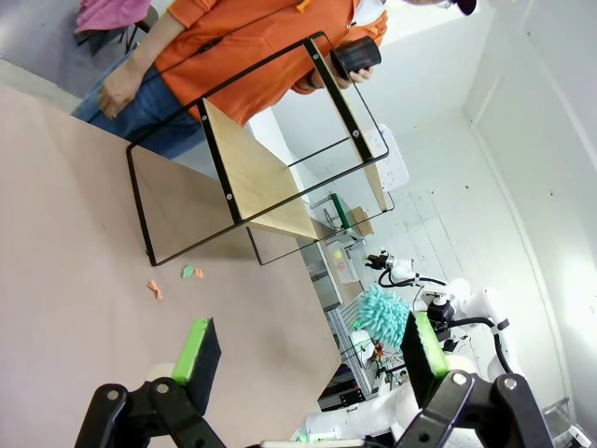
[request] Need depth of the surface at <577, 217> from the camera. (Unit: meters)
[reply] 2.05 meters, roughly.
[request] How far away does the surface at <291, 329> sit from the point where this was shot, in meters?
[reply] It's roughly 0.83 meters from the lens.
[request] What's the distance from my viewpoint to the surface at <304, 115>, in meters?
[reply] Around 2.49 meters.
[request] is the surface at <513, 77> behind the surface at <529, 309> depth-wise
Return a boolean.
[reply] False
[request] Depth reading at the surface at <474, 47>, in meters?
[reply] The surface at <474, 47> sits about 2.25 meters away.
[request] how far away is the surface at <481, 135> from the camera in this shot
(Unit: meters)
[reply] Depth: 3.36 meters.
